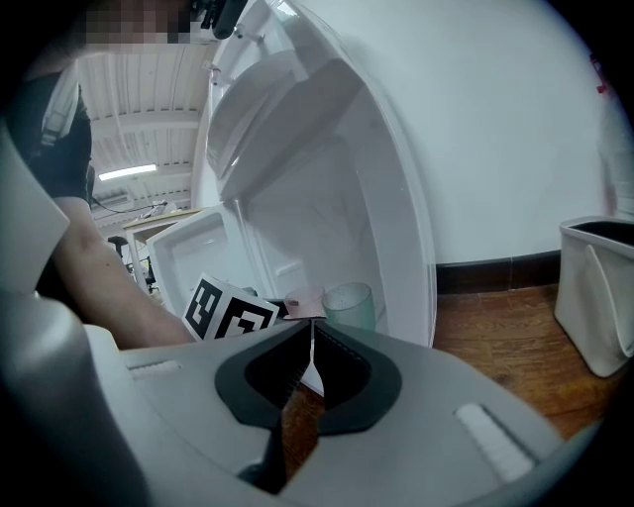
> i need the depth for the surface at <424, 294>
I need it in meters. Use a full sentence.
The distance between the camera and the surface at <424, 294> comes out to 0.103 meters.
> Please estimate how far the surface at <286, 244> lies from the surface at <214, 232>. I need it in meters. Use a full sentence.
The surface at <214, 232> lies at a distance from the surface at <286, 244> of about 0.176 meters.
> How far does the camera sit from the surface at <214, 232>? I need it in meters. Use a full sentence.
The camera sees the surface at <214, 232> at a depth of 0.314 meters.
